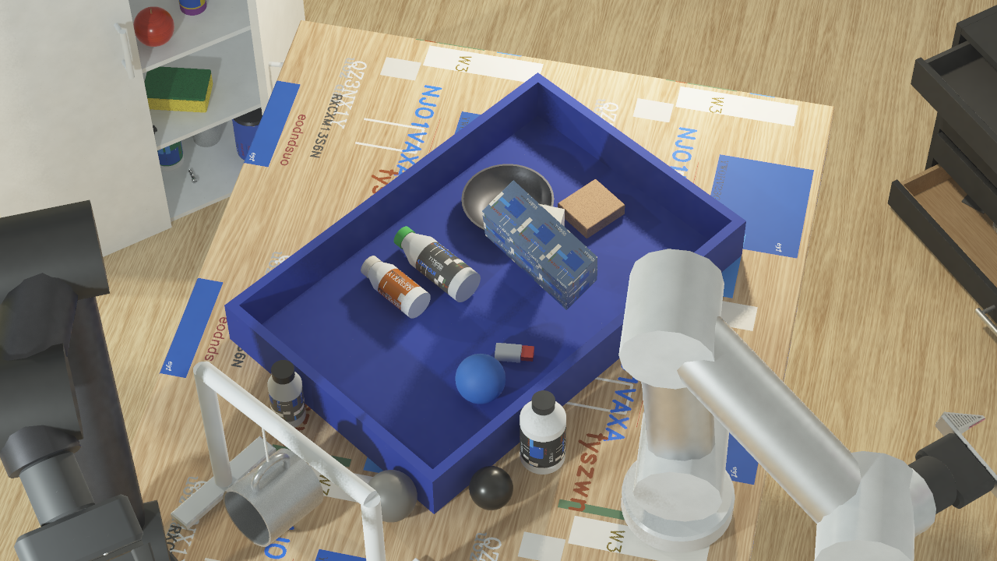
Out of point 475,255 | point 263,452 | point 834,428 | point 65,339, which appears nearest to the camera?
point 65,339

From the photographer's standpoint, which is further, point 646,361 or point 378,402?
point 378,402

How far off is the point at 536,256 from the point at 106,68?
1.108 m

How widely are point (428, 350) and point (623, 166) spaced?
1.354 feet

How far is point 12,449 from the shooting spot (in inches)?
91.88

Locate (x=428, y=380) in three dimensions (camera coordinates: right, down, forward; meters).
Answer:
(-0.093, 0.134, 2.991)

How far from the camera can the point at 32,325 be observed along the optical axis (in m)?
2.365

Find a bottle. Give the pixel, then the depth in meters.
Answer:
[542,434], 2.831 meters

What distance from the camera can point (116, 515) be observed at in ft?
7.698

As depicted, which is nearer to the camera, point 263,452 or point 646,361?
point 646,361

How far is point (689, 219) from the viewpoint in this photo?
123.78 inches

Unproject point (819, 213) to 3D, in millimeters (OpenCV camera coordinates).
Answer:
(591, -123, 4113)

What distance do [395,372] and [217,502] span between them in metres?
0.303

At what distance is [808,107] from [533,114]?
407mm

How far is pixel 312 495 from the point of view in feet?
9.123

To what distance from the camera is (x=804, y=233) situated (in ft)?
10.331

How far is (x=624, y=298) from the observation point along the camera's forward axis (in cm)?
307.5

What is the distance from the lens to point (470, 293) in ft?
10.083
